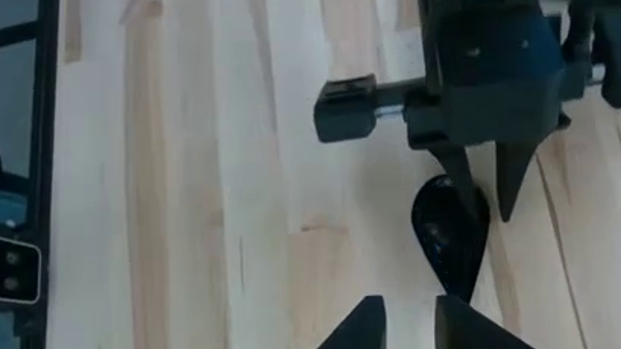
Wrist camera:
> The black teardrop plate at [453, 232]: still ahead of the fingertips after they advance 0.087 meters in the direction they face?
Yes
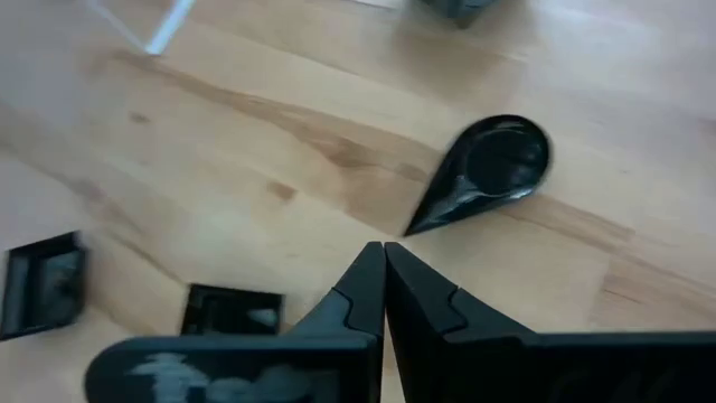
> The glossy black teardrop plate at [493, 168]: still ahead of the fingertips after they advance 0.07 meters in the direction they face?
Yes
